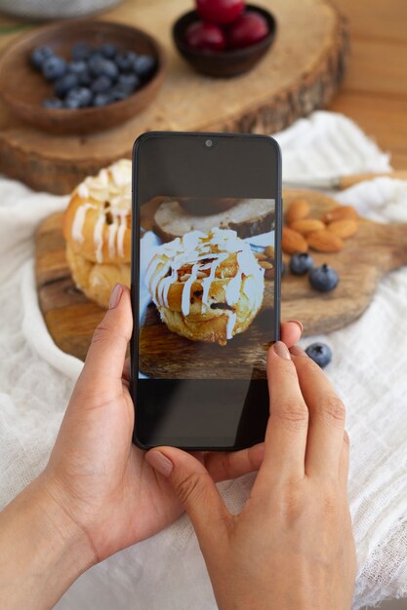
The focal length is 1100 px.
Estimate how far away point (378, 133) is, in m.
0.908
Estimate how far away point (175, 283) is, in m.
0.625
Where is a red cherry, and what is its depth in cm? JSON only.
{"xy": [205, 36], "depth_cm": 88.7}
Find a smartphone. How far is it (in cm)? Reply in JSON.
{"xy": [204, 286], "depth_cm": 62.6}
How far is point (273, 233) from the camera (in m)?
0.630
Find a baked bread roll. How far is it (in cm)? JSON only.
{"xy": [100, 231], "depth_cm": 70.7}
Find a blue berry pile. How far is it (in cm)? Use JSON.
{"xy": [92, 74], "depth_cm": 89.0}
